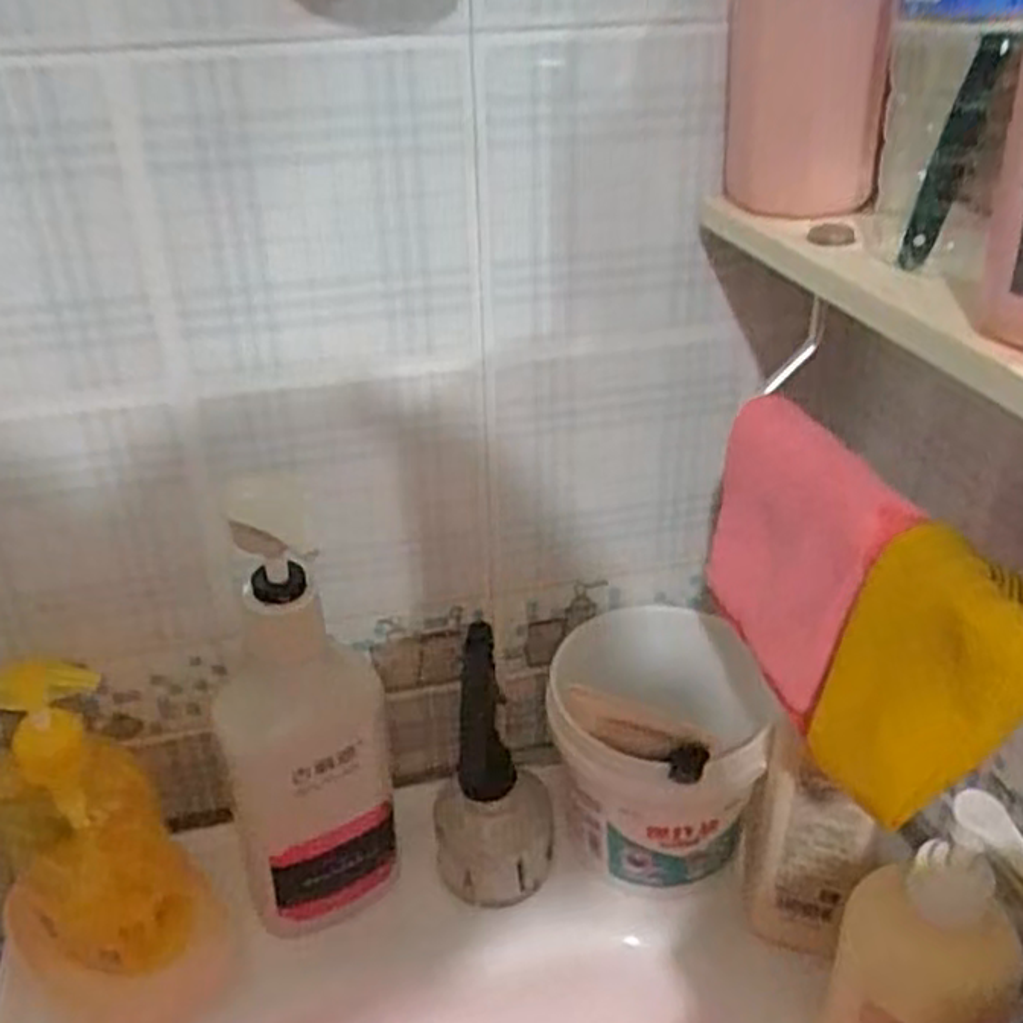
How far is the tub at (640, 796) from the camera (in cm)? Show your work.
Edges: (661, 604), (661, 889)
Physical span: about 16.0 cm
Span in the image = 889 - 604 = 285 px
Focal length: about 990 px
Depth = focal length * physical span / span in the image = 990 * 16.0 / 285 = 55.6 cm
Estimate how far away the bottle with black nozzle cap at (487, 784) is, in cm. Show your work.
Edges: (486, 620), (486, 907)
Physical span: about 15.8 cm
Span in the image = 907 - 620 = 287 px
Depth = focal length * physical span / span in the image = 990 * 15.8 / 287 = 54.5 cm
